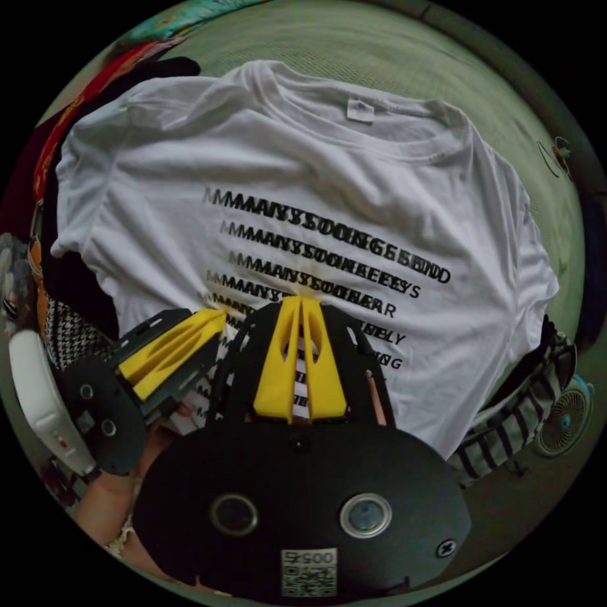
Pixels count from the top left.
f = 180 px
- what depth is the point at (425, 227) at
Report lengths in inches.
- 6in.
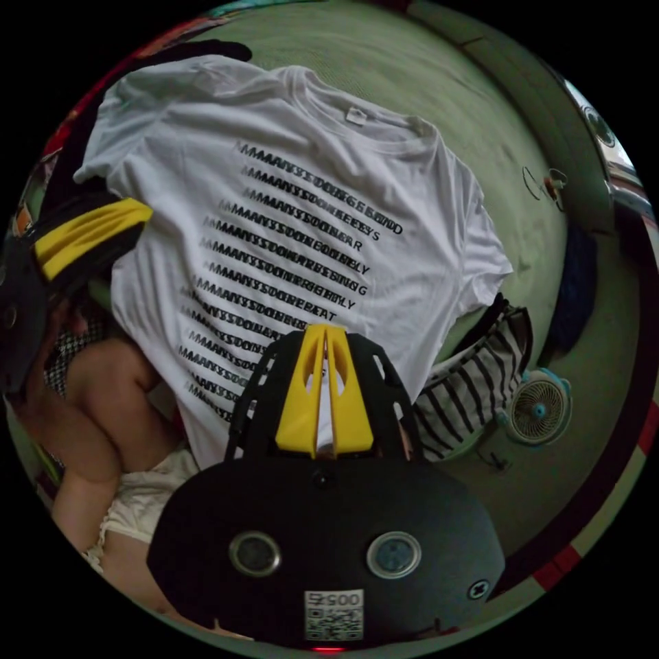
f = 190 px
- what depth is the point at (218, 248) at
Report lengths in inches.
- 8in.
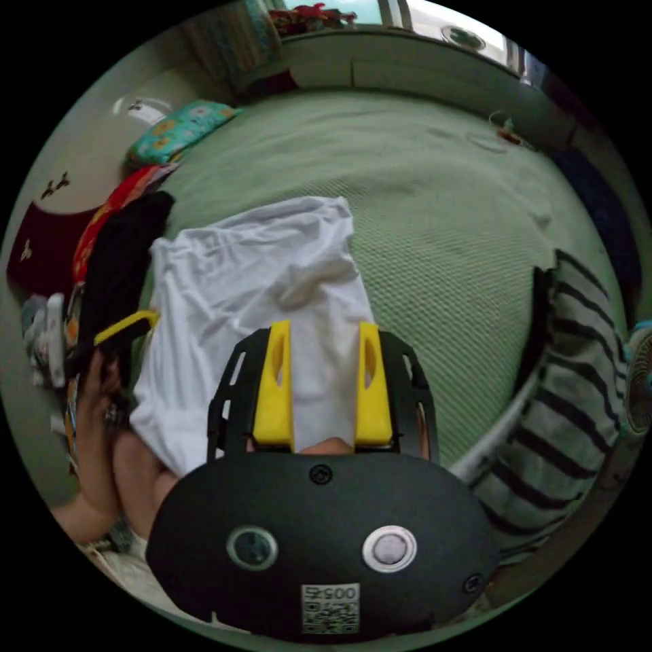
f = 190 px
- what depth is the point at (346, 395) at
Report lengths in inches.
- 7in.
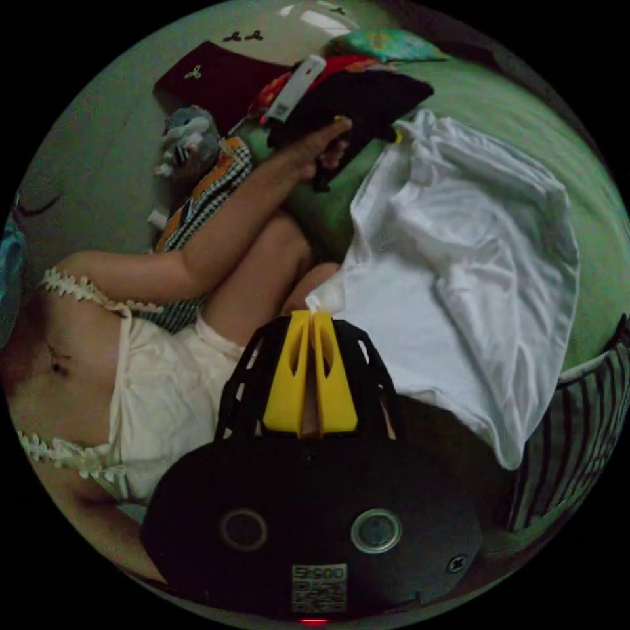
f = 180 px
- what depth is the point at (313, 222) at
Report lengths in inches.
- 14in.
